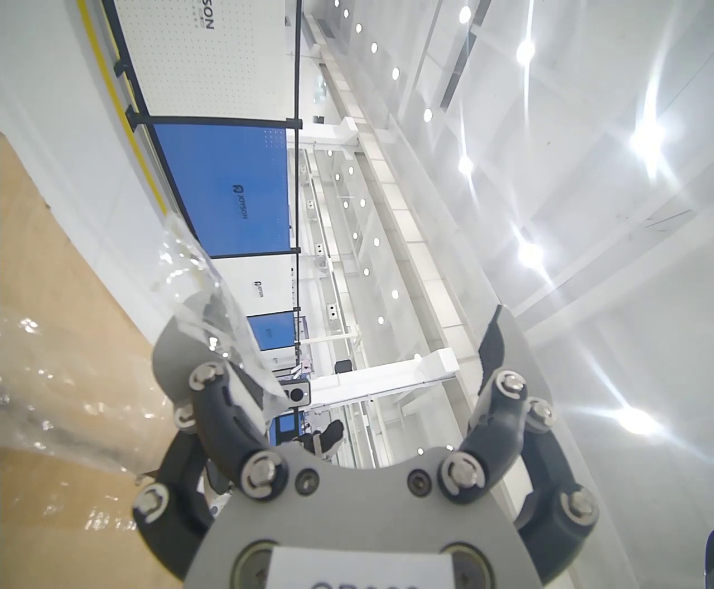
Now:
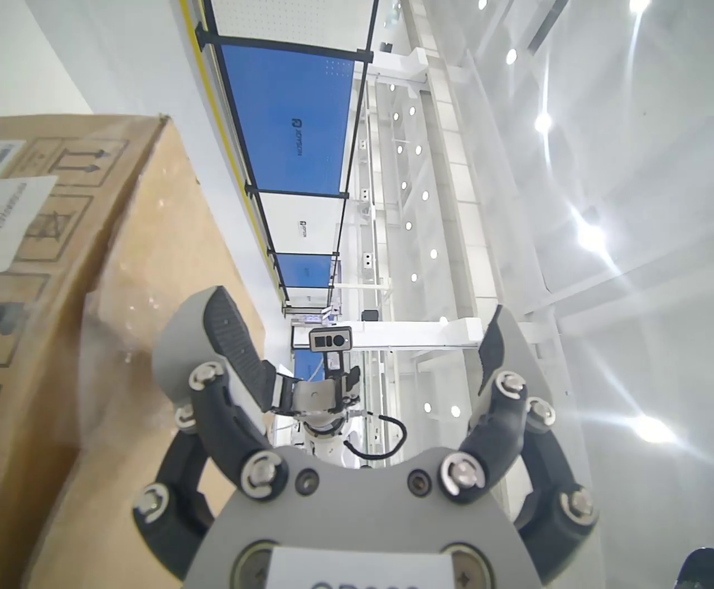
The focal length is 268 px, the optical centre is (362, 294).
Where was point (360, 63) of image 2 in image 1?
[291, 130]
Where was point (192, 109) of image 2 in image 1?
[127, 185]
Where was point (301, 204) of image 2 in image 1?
[253, 265]
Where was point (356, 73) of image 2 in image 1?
[289, 140]
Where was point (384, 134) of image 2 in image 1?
[329, 193]
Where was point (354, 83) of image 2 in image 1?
[289, 149]
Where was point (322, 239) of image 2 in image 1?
[280, 297]
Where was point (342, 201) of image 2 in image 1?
[295, 256]
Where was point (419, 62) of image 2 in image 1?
[349, 129]
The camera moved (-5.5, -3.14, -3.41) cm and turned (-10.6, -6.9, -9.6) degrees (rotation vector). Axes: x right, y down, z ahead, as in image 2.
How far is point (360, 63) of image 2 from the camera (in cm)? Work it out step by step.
Match in image 1: (291, 130)
Lens distortion: too large to triangulate
Depth ≈ 191.8 cm
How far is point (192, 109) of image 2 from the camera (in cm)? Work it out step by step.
Match in image 1: (127, 185)
Lens distortion: too large to triangulate
Depth ≈ 171.8 cm
